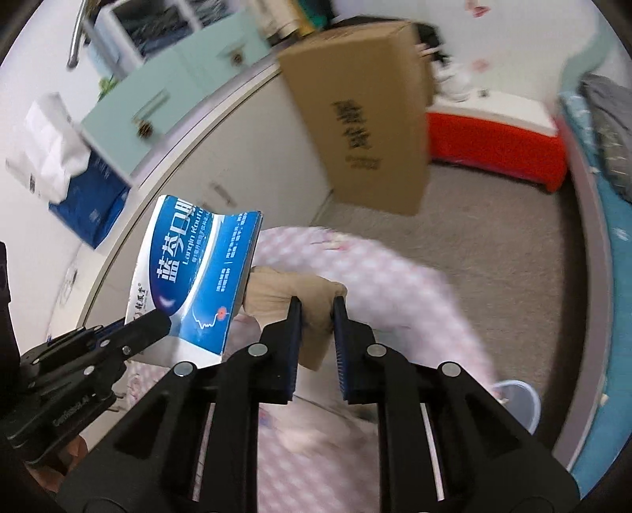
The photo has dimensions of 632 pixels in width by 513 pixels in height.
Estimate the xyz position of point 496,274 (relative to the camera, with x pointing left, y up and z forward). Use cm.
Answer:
(-75.3, -13.1, 82.0)

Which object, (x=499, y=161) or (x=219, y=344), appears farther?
(x=499, y=161)

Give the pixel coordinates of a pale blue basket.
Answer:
(518, 403)

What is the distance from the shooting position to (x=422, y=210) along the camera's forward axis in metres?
1.11

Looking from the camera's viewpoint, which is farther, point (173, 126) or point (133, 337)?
point (173, 126)

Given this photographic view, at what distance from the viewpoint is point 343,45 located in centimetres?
53.3

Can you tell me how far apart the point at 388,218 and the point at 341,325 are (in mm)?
1123

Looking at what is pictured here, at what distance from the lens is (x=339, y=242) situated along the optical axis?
31.5cm

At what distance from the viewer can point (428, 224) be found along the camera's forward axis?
1060 mm

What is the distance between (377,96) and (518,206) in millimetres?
904

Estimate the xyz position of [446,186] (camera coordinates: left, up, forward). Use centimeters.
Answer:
(-67.8, 29.9, 112.9)

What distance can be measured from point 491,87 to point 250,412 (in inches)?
60.94

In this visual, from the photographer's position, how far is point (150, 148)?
1.828 ft

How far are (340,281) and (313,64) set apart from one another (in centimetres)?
71.9

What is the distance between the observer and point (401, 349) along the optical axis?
0.719 ft

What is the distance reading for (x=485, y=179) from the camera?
1.06 meters

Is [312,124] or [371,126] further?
[312,124]

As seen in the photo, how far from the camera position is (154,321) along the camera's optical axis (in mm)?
118
